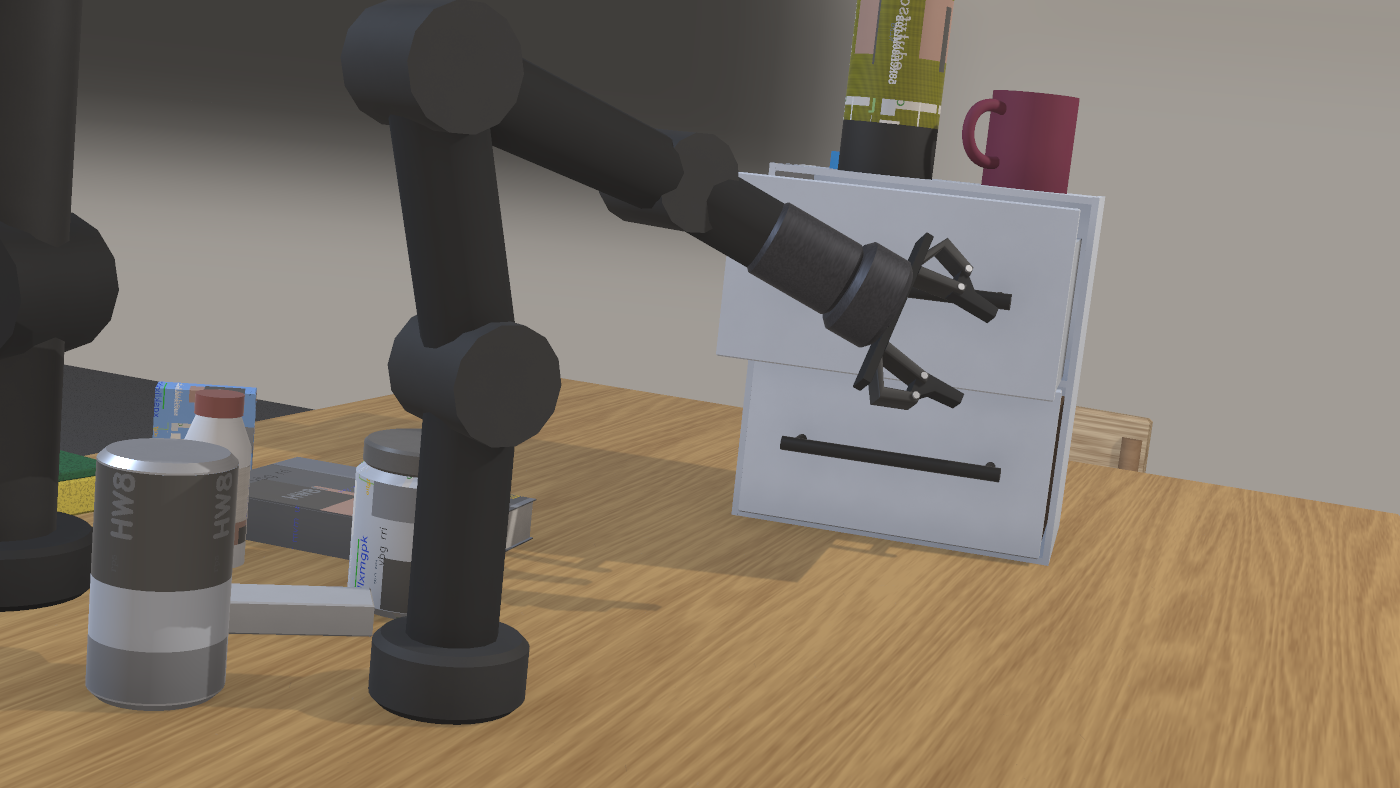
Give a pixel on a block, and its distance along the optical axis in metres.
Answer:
[301,610], 0.925 metres

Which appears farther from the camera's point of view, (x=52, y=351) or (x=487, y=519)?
(x=52, y=351)

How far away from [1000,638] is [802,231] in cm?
29.5

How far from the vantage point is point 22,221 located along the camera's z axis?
0.902 metres

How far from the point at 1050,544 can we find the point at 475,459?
2.003 ft

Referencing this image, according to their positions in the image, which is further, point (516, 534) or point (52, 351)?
point (516, 534)

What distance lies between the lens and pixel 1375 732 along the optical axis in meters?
0.957

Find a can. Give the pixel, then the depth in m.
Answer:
(161,573), 0.780 m

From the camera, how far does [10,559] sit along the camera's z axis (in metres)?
0.908

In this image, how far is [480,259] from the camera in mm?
789

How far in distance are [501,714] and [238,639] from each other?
0.585 feet

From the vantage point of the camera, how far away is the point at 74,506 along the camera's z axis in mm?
1127

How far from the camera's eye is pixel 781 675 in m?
0.947

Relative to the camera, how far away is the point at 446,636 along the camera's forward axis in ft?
2.697

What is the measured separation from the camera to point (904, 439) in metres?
1.287

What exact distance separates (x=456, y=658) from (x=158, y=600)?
0.471 ft

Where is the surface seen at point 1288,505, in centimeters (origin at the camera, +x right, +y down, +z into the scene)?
(58.5, 11.1, 164.3)

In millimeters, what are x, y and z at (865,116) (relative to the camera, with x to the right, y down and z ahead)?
(130, -217, 1293)

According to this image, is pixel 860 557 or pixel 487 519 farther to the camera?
pixel 860 557
